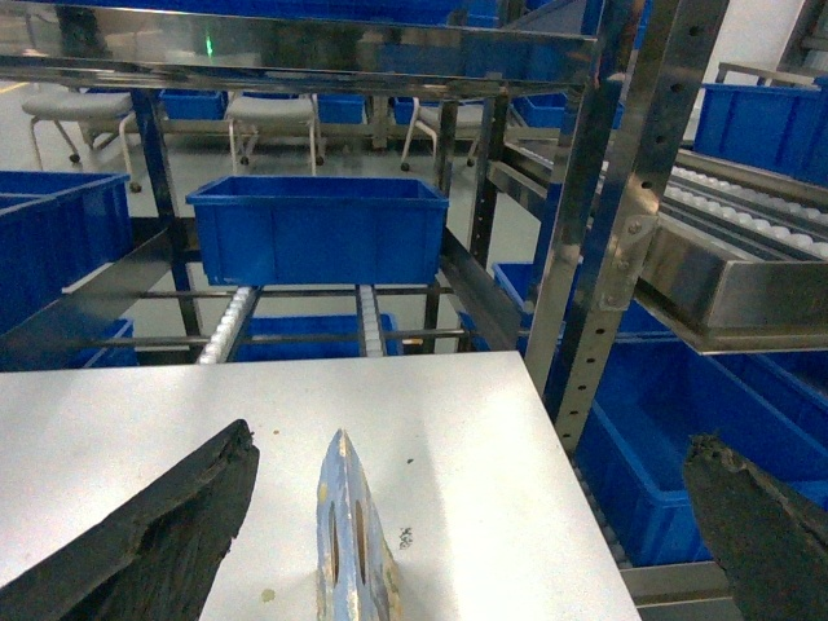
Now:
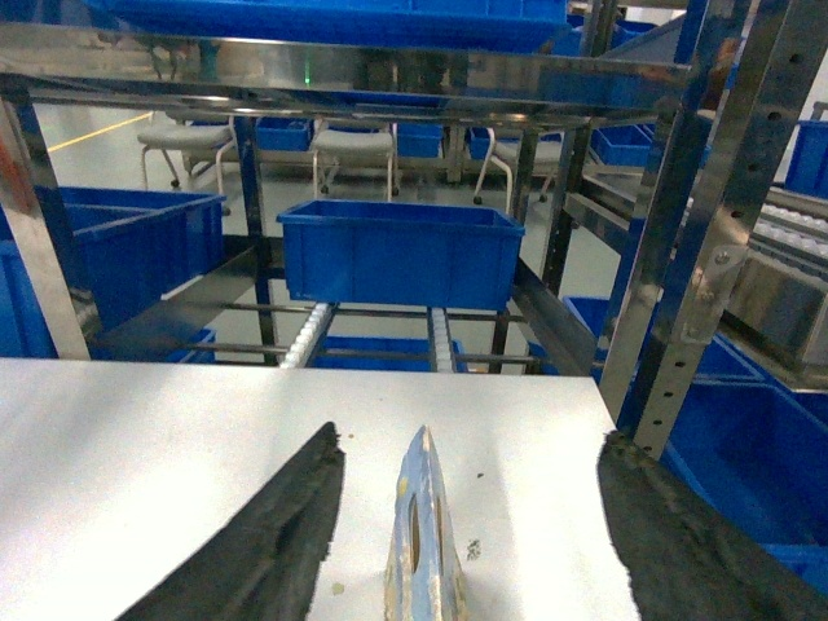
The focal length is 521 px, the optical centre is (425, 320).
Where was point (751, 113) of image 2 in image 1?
[655, 84]
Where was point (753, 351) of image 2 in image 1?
[665, 316]
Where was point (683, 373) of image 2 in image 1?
[604, 339]
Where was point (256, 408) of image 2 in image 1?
[173, 410]
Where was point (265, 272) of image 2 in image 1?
[181, 256]
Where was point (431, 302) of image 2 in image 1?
[359, 279]
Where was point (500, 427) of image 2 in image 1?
[429, 409]
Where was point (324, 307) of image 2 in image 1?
[246, 291]
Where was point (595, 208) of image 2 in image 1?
[517, 177]
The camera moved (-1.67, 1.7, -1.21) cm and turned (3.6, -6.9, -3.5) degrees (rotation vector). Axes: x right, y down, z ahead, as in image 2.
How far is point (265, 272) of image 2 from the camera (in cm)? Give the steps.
In image 1: (181, 256)
Lens distortion: small
Without the rotation = (181, 256) rotated by (-3.6, 6.9, 3.5) degrees = (258, 279)
Shift in x = 258 - 265 = -7 px, too small to triangulate
Depth ≈ 133.9 cm
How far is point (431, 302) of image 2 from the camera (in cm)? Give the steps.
In image 1: (359, 279)
Lens distortion: small
Without the rotation = (359, 279) rotated by (-3.6, 6.9, 3.5) degrees = (424, 310)
Shift in y = 310 - 302 = 8 px, too small to triangulate
Depth ≈ 103.9 cm
